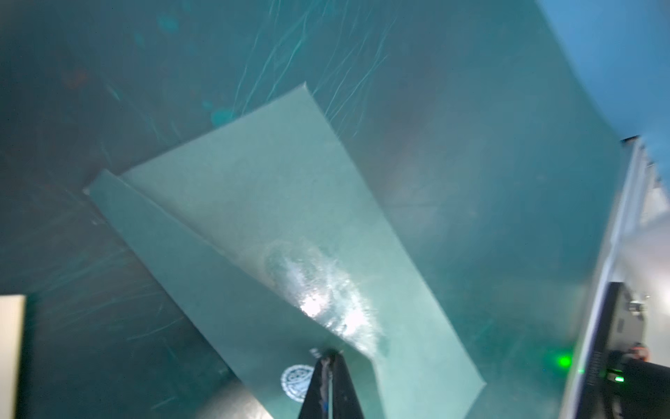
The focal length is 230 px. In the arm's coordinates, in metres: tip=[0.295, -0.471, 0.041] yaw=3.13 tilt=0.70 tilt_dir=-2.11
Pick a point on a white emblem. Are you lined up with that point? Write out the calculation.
White emblem: pixel (295, 380)
Where the gripper would land if it went straight down: (309, 337)
Gap right in the image ~ -0.008 m
Gap up in the image ~ -0.019 m
Image right, in the arm's axes = (cos(yaw), sin(yaw)) = (cos(3.13), sin(3.13)) = (-1.000, 0.012)
Image up, in the arm's axes = (-sin(yaw), cos(yaw)) = (-0.012, -1.000)
Move = gap right * image right + gap up * image up = -0.008 * (-1.000, 0.012) + (-0.019) * (-0.012, -1.000) = (0.008, 0.019) m
New position = tip + move = (0.295, -0.471) + (0.008, 0.019) = (0.303, -0.452) m
Length of the move = sqrt(0.008**2 + 0.019**2) = 0.021 m
Lined up (within 0.02 m)? 0.021 >= 0.02, so no
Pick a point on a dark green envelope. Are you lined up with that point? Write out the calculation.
Dark green envelope: pixel (272, 203)
Where the gripper would land if it went straight down: (309, 337)
Gap right in the image ~ -0.022 m
Gap up in the image ~ 0.063 m
Image right, in the arm's axes = (cos(yaw), sin(yaw)) = (cos(3.13), sin(3.13)) = (-1.000, 0.012)
Image up, in the arm's axes = (-sin(yaw), cos(yaw)) = (-0.012, -1.000)
Move = gap right * image right + gap up * image up = -0.022 * (-1.000, 0.012) + 0.063 * (-0.012, -1.000) = (0.021, -0.063) m
New position = tip + move = (0.295, -0.471) + (0.021, -0.063) = (0.316, -0.534) m
Length of the move = sqrt(0.021**2 + (-0.063)**2) = 0.066 m
Lined up (within 0.02 m)? 0.066 >= 0.02, so no
